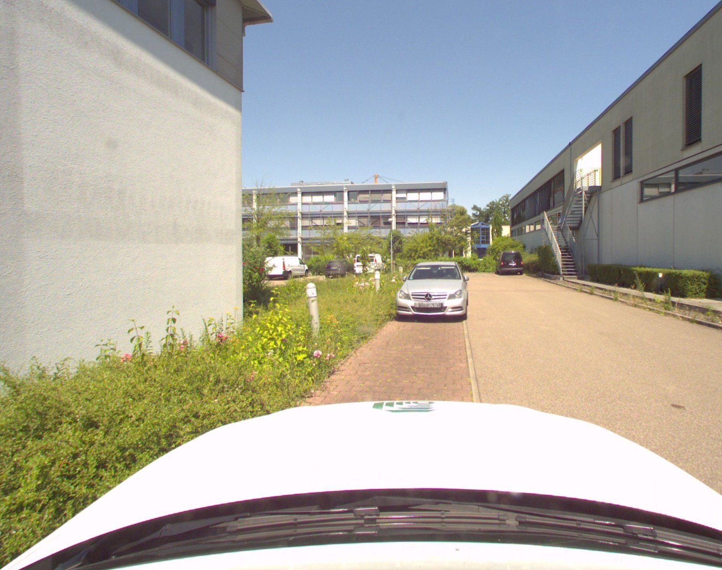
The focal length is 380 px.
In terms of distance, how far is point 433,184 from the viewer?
43.8 meters

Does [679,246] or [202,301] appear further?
[679,246]

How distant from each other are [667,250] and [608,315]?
291 inches

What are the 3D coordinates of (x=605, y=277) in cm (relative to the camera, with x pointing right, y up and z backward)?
(1169, 37, -1706)

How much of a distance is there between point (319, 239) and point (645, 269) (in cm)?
2981

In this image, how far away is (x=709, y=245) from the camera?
11.4 metres

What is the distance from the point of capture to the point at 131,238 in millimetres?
7869

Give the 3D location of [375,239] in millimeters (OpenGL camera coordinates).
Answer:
(1663, 4732, -39750)

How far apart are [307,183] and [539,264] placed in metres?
38.2

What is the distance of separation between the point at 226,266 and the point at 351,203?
37.5 m

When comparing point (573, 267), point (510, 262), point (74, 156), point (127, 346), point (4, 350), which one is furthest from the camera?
point (510, 262)

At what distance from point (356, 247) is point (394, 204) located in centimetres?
996

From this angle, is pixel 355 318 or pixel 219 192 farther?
pixel 219 192

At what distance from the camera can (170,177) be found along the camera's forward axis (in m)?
8.67

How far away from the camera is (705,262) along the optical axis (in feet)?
38.2

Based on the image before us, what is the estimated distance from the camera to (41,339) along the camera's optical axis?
21.2ft

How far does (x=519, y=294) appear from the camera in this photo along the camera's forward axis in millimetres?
15352

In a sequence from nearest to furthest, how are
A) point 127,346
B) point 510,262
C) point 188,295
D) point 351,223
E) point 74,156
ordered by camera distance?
point 74,156 < point 127,346 < point 188,295 < point 510,262 < point 351,223

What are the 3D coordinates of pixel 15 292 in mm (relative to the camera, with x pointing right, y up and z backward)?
(-4969, -80, -6107)

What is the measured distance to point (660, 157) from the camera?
45.7 ft

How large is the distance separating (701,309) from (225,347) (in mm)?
10834

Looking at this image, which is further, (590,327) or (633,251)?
(633,251)

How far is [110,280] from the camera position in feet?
24.6
